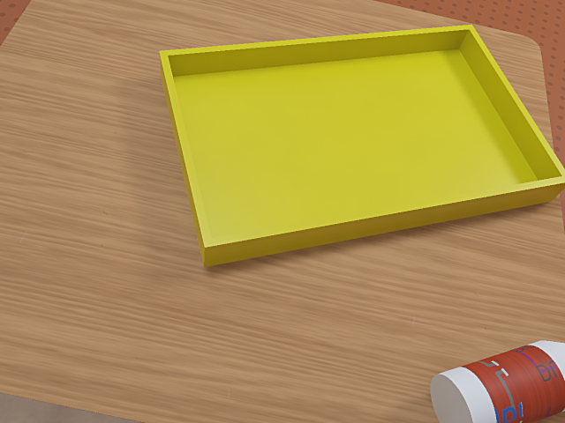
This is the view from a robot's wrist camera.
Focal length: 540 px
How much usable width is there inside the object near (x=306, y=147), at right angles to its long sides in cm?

16.8 cm.

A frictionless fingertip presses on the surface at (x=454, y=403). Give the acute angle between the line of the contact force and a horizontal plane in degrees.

0 deg.

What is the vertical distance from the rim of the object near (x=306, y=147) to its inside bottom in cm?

2.4 cm.

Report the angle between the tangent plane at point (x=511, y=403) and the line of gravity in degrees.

68 deg.

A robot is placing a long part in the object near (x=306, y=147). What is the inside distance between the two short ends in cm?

27.6 cm.

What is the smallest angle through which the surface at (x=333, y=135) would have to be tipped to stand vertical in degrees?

90 deg.

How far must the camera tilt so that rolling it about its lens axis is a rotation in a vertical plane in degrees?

58 deg.

